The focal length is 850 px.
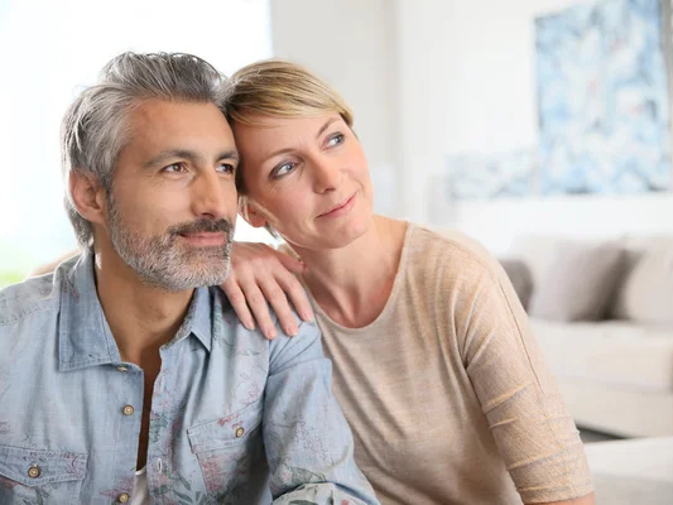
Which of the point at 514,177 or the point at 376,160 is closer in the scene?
the point at 514,177

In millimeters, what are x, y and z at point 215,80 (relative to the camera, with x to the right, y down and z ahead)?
(-238, -338, 1655)

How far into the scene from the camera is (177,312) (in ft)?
5.35

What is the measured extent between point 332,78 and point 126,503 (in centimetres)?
572

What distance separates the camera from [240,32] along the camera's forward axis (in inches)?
260

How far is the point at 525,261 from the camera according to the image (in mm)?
5179

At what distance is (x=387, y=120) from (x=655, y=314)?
11.2 feet

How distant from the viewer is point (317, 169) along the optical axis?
1707 millimetres

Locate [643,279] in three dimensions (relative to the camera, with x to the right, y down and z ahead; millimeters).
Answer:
(1638, 145, 4528)

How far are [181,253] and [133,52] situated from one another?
43 cm

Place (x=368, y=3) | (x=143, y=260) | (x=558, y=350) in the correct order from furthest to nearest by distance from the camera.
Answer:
(x=368, y=3) → (x=558, y=350) → (x=143, y=260)

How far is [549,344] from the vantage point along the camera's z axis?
4.38 meters

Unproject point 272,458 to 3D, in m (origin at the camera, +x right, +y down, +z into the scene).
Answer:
(-0.12, 0.38, 1.54)

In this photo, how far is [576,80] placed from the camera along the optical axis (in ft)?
18.0

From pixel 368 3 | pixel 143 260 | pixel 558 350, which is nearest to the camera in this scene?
pixel 143 260

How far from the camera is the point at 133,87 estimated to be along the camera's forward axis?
1.57 meters

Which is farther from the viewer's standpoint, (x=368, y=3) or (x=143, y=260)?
(x=368, y=3)

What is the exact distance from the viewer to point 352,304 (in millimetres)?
1824

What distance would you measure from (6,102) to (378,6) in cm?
313

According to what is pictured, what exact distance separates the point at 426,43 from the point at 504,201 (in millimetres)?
1562

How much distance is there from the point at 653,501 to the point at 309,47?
222 inches

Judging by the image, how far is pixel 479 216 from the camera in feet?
21.0

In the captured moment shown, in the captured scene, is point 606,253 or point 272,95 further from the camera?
point 606,253
